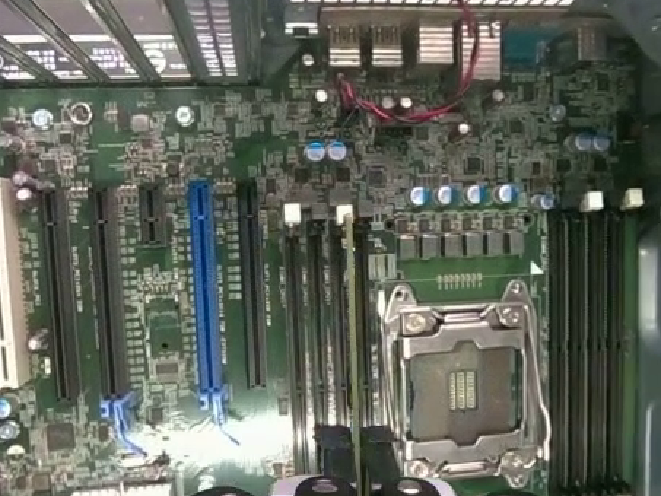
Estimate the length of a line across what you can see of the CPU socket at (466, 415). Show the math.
Real size ≈ 8.3 cm
Edge pixels: (462, 306), (469, 478)
Size in the image = √((469 - 462)² + (478 - 306)²) = 172 px
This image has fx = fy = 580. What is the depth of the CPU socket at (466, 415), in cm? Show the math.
Distance from the camera = focal length · real size / size in the image = 580 · 8.3 / 172 = 28.0 cm
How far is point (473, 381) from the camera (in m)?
0.273
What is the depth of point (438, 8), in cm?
22.1
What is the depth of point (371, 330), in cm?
26.5
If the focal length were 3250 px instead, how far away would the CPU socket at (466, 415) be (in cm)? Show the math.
Distance from the camera = focal length · real size / size in the image = 3250 · 8.3 / 172 = 156.8 cm
